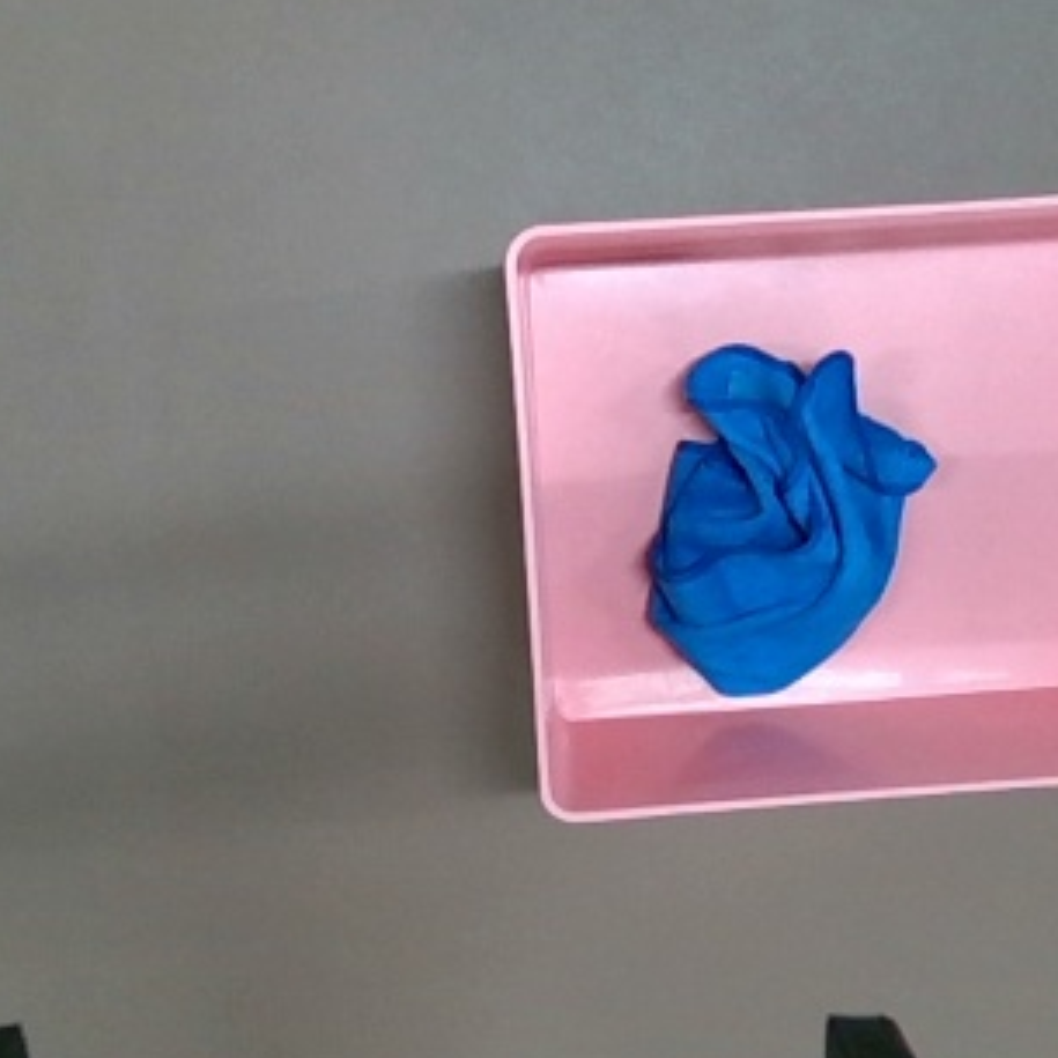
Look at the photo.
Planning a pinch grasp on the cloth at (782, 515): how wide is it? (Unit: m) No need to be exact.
roughly 0.11 meters
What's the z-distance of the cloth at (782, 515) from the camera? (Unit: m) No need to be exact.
roughly 0.60 meters
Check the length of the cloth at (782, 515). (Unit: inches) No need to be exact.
roughly 6 inches
